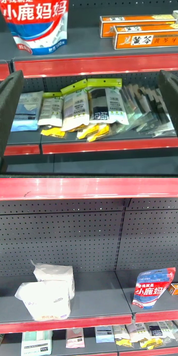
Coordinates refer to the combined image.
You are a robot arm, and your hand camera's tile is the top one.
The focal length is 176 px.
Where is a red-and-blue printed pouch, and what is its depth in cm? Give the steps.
Position in the image: (33, 16)
Edges: (5, 20), (67, 20)
Apparent size = 67 - 5 = 62 px
Physical size ≈ 13.0 cm
Distance = focal length × physical size / apparent size = 176 × 13.0 / 62 = 36.9 cm
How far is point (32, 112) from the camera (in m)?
0.763
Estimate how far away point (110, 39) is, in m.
0.452
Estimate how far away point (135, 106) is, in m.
0.798
